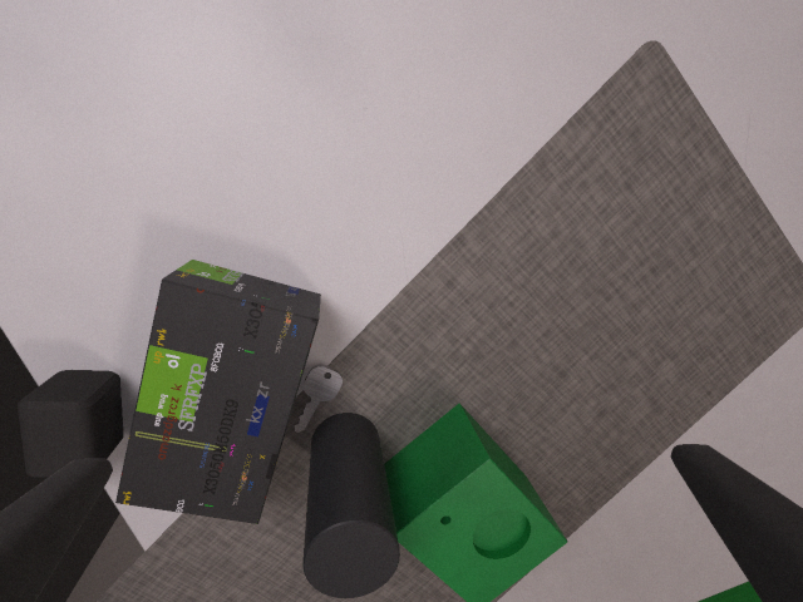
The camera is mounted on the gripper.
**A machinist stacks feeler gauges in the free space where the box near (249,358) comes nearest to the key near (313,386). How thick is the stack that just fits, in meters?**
0.005 meters

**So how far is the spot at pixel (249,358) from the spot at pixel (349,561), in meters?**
0.093 meters

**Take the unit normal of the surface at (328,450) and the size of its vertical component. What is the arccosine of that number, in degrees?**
90 degrees

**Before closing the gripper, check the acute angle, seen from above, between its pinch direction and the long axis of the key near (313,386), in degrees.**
60 degrees

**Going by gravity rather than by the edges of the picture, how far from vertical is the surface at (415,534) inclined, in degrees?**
90 degrees

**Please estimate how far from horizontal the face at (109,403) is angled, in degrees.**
90 degrees

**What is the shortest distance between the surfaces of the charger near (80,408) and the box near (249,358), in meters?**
0.013 meters

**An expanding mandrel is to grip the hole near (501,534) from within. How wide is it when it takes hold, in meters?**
0.031 meters

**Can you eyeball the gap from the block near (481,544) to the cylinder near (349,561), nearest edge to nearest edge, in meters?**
0.008 meters

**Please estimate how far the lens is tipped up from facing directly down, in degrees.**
18 degrees

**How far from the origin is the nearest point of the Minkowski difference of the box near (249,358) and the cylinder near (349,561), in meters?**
0.018 meters

